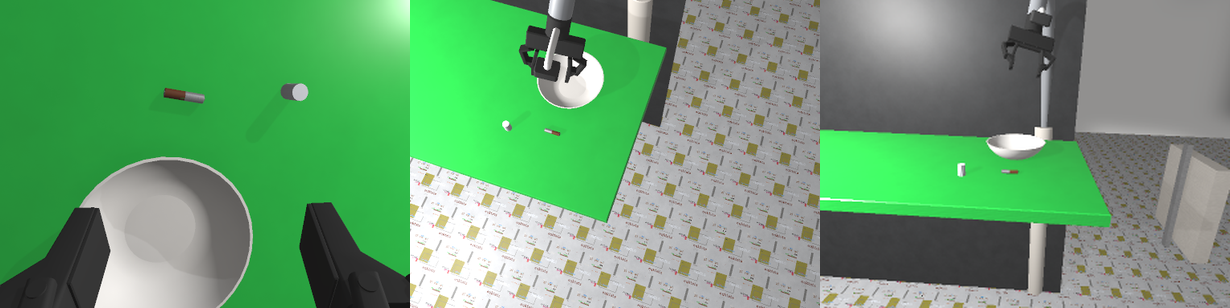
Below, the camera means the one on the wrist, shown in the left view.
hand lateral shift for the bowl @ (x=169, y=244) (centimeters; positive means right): -4.2
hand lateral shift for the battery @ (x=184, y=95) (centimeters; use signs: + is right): -2.3
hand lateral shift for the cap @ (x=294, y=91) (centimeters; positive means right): 9.9
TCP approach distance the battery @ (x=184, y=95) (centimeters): 24.4
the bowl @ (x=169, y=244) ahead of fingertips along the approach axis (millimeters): 176
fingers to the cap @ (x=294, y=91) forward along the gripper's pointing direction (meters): 0.254
